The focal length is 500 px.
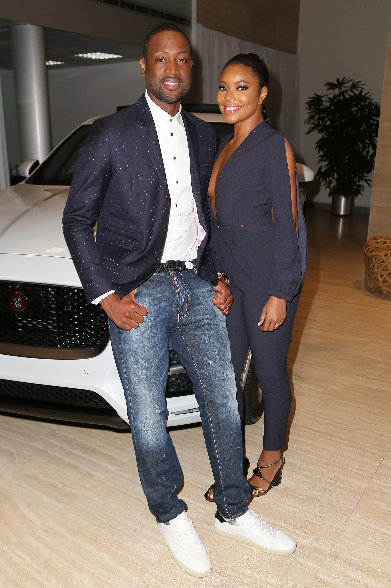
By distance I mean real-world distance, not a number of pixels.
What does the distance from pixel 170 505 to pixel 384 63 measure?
9.16 m

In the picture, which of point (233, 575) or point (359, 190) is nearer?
point (233, 575)

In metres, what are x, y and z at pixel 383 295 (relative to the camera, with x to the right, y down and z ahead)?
(1.62, 0.01, 4.28)

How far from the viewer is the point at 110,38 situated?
5877mm

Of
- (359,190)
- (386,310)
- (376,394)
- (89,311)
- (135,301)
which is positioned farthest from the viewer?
(359,190)

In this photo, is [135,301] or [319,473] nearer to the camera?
[135,301]

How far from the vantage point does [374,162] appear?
8.16m

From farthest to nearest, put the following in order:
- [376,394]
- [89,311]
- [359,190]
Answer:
[359,190] → [376,394] → [89,311]

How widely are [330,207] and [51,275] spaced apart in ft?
28.6

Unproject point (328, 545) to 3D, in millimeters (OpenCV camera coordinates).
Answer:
(419, 790, 1566)

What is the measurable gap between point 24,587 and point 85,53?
713cm

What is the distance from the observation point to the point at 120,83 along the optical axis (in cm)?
773

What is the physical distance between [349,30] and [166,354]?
922 centimetres

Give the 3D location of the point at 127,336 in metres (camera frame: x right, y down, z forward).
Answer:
(-0.19, 0.12, 1.38)

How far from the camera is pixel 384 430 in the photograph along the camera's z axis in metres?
2.22

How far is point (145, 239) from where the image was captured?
136cm

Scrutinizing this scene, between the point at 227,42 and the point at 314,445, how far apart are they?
24.3ft

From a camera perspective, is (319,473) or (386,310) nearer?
(319,473)

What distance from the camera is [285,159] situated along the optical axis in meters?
1.44

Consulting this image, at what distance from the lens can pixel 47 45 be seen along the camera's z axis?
642 cm

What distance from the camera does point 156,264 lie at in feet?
4.55

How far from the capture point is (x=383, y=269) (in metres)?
4.16

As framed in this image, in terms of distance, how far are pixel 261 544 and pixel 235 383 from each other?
0.49 meters
